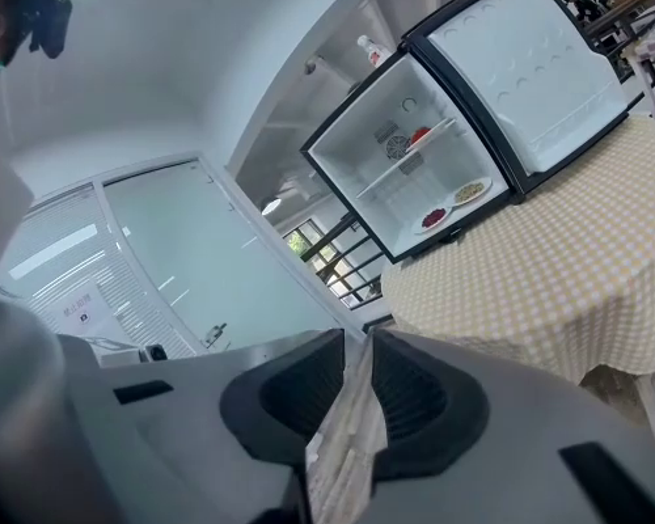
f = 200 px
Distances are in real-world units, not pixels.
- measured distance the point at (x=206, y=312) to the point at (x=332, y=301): 1.1m
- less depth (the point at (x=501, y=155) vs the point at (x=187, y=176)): the point at (x=501, y=155)
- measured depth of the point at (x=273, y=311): 1.7m
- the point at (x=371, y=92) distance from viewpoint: 0.4m
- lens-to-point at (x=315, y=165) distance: 0.6m
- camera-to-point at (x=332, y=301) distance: 1.9m
